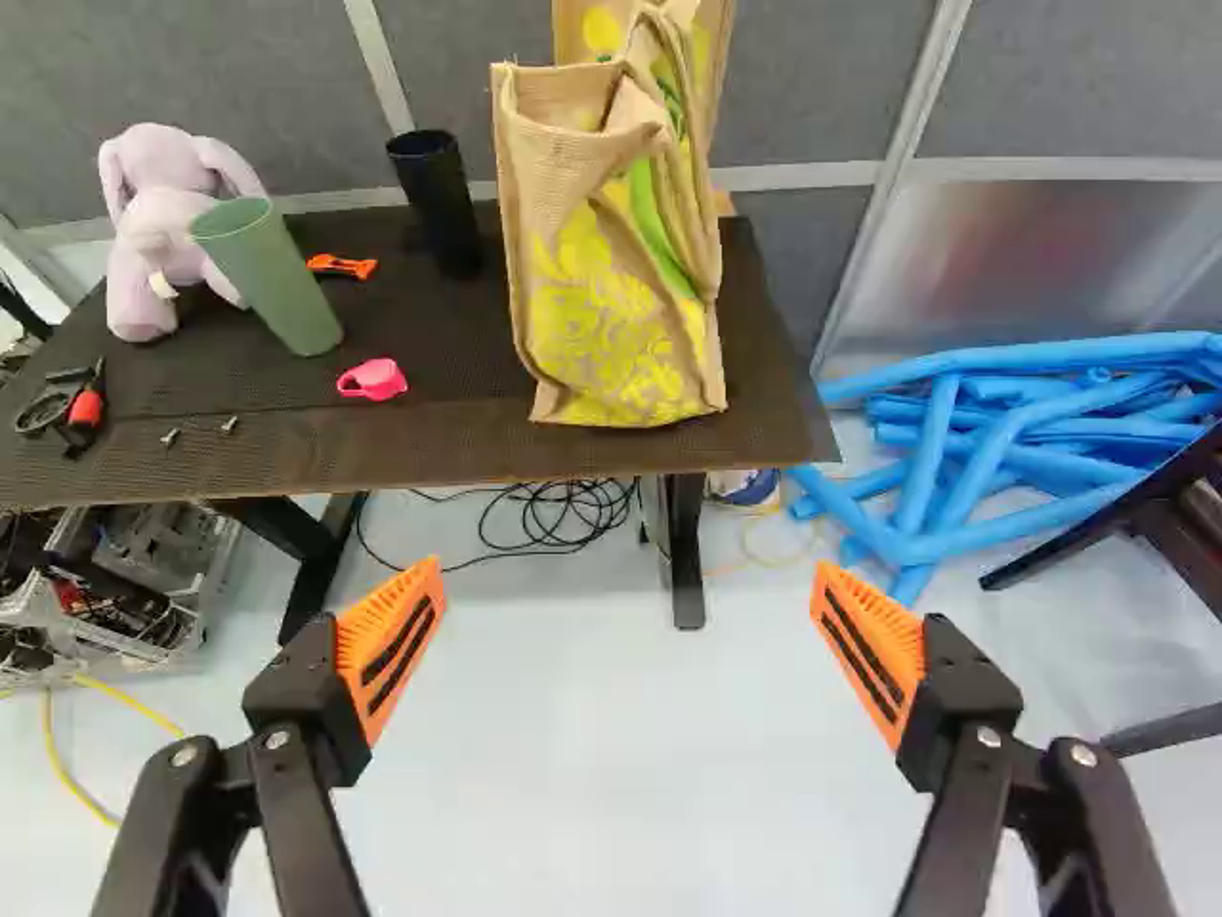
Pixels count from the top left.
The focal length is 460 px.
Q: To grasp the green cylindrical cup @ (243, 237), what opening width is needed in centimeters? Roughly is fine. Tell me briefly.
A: The green cylindrical cup @ (243, 237) is approximately 8 cm in width.
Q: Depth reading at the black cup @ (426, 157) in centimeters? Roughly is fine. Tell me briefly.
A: From the viewpoint of this photo, the black cup @ (426, 157) is 56 cm away.
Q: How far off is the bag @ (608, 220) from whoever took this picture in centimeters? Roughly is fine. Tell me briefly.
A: The depth of the bag @ (608, 220) is 35 cm.
